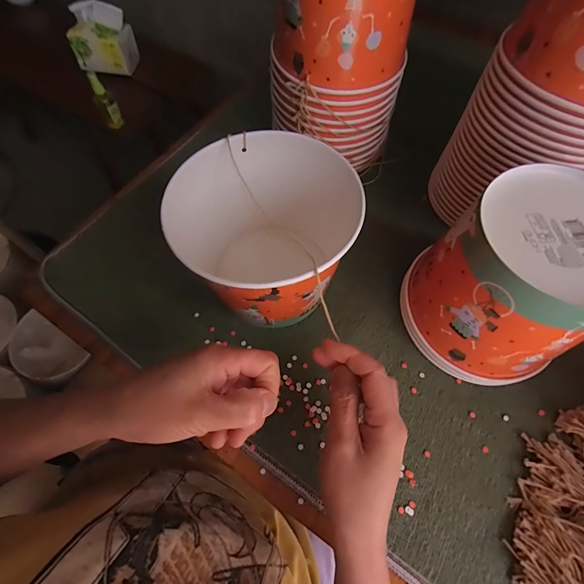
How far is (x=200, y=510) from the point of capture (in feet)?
1.007

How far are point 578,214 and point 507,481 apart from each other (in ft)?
0.792

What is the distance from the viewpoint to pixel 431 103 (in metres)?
0.769

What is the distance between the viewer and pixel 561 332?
24.7 centimetres

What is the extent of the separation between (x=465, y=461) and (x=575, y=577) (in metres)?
0.100

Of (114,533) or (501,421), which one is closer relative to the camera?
(114,533)

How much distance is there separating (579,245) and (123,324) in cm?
57.4

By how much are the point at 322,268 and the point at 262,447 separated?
19.0 cm

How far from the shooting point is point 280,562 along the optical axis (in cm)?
33.3

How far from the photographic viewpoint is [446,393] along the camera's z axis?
0.342 meters

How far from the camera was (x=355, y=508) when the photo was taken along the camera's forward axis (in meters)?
0.216

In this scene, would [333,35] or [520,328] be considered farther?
[333,35]

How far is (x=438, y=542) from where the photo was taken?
0.945 feet

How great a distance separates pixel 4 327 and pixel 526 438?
0.841 meters

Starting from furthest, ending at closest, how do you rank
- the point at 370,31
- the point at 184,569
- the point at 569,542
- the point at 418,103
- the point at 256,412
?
1. the point at 418,103
2. the point at 370,31
3. the point at 569,542
4. the point at 184,569
5. the point at 256,412

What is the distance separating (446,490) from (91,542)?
0.283 metres

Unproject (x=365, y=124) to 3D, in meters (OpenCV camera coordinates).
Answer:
(0.091, -0.207, 0.412)

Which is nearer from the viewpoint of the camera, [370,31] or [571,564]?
[571,564]

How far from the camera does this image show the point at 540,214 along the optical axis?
0.870 ft

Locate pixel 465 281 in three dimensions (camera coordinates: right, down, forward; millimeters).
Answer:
(141, -8, 271)

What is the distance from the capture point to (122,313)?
0.535 m

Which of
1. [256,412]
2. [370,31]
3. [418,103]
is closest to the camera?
[256,412]

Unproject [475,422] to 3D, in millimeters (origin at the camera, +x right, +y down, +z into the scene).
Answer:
(181, 129, 330)
